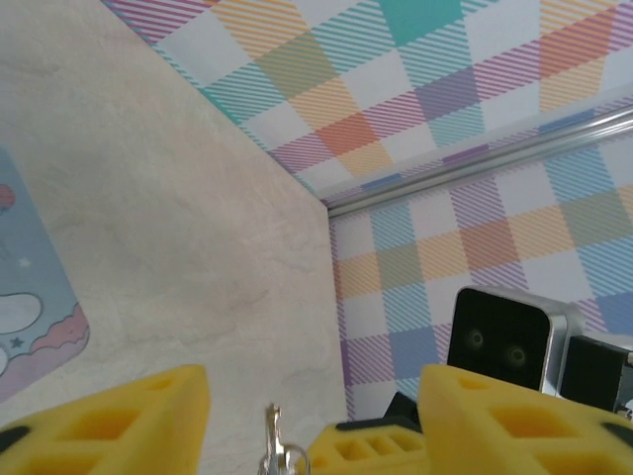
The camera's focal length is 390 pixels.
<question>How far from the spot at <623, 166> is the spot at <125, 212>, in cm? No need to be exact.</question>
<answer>about 80 cm</answer>
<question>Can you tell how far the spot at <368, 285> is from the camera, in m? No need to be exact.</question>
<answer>about 0.83 m</answer>
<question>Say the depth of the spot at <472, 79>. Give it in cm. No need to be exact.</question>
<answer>about 60 cm</answer>
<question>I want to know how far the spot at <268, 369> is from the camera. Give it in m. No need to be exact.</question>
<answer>about 0.51 m</answer>
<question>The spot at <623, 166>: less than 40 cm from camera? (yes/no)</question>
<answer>no</answer>
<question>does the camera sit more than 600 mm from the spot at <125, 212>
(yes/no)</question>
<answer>no</answer>
